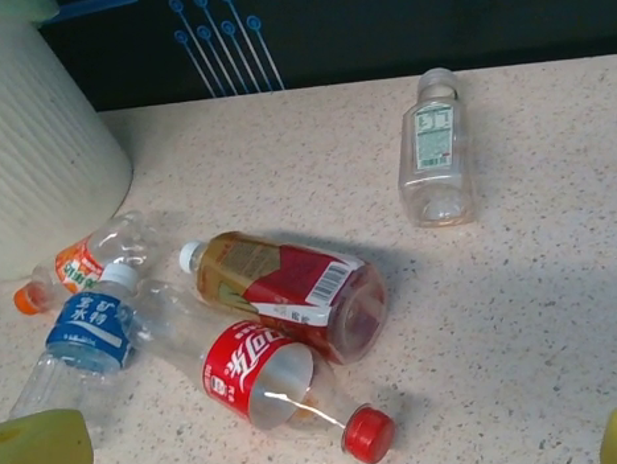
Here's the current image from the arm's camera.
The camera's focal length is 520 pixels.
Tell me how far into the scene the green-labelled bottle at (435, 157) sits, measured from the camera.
15.4 in
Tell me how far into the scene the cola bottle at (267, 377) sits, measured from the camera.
12.7 in
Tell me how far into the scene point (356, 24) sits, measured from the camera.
22.3 in
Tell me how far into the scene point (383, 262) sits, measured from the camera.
16.6 in
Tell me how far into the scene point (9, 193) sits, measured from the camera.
20.4 in
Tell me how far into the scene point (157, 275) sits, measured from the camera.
20.3 in
